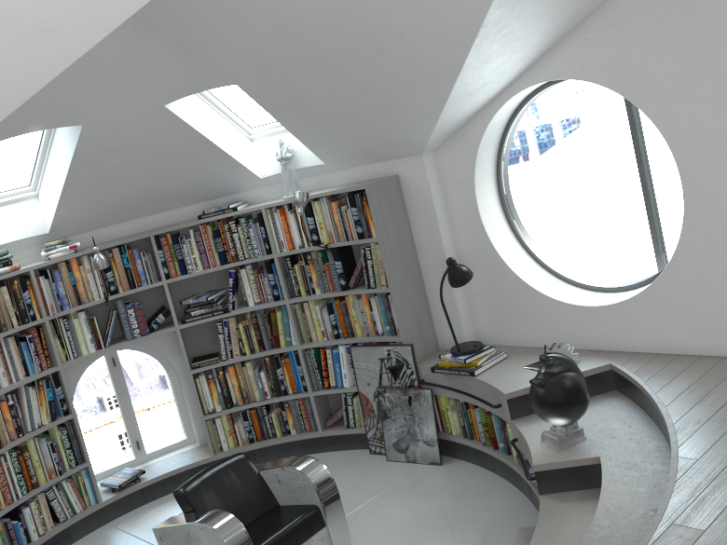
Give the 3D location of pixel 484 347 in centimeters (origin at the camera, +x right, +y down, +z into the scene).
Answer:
(83, 51, 576)

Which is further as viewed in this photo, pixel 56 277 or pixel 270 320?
pixel 270 320

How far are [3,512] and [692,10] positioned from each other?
17.5 feet

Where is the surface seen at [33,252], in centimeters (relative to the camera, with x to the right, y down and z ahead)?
(-256, -16, 630)

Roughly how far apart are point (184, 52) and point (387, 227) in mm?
1940

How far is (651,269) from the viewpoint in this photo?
22.8 metres

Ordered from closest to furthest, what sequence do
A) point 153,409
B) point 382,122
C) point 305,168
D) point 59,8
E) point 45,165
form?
point 59,8
point 382,122
point 45,165
point 305,168
point 153,409

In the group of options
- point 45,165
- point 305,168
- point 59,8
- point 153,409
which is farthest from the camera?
point 153,409

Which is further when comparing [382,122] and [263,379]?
[263,379]

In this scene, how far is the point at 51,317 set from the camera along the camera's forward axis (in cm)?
605

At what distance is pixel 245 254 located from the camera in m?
6.49

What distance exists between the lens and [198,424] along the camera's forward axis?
6.99 meters

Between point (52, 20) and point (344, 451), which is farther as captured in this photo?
point (344, 451)

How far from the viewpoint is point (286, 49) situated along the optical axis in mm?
4620

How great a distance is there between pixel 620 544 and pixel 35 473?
13.7 feet

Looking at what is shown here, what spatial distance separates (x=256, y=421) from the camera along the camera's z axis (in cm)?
675

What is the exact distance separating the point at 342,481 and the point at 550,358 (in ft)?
7.22

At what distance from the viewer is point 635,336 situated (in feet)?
17.3

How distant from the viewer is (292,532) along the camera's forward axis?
462 centimetres

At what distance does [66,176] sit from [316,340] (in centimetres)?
227

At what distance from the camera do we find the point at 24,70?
2.32 m

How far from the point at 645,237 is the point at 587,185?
2216 millimetres

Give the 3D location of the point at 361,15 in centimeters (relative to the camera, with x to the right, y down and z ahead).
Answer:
(-1, -129, 411)
